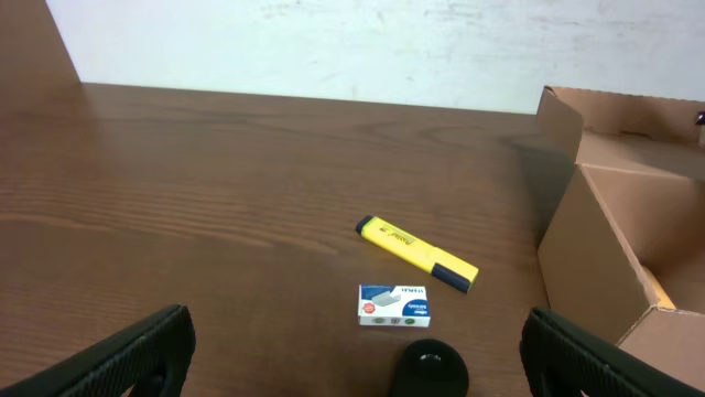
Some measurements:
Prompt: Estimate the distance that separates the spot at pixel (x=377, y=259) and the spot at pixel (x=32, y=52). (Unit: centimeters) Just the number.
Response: 64

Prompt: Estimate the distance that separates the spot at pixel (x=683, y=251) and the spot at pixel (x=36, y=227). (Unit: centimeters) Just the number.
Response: 59

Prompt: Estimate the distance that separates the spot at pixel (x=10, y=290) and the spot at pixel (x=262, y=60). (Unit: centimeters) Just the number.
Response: 44

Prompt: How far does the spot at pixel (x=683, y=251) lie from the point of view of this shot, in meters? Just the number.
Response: 0.31

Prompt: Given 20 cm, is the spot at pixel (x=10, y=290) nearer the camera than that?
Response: nope

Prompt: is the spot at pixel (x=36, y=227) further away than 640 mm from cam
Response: nope

